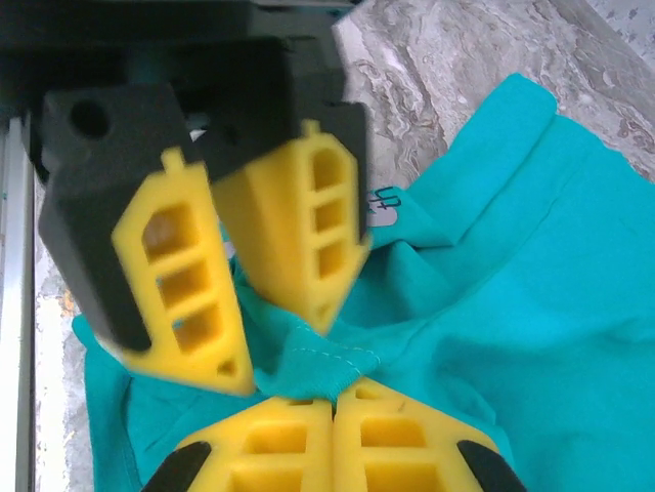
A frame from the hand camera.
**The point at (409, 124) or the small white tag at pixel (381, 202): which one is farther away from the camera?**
the point at (409, 124)

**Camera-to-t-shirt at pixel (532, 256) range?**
around 299 millimetres

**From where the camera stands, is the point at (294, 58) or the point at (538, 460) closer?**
the point at (294, 58)

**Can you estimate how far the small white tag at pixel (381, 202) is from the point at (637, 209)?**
around 264 millimetres

